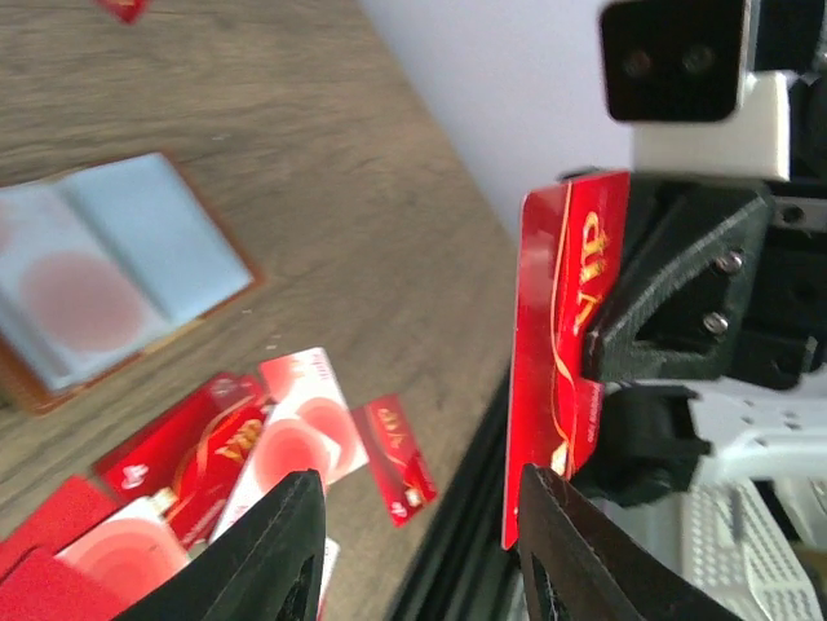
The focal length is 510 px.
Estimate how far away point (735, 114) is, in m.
0.161
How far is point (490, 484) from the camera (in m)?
0.435
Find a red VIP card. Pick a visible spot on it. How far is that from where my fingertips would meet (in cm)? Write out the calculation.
Where the fingertips would meet: pixel (422, 499), depth ≈ 9.5 cm
Red VIP card: pixel (394, 456), depth ≈ 36.8 cm
Ahead = object depth - fingertip depth = 36.8 - 9.5 = 27.3 cm
Right of the fingertips ≈ -1.8 cm
Down from the fingertips ≈ 6.8 cm
Straight-line distance = √(ahead² + right² + down²) = √(27.3² + (-1.8)² + 6.8²) = 28.2 cm
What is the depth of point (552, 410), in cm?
12.6
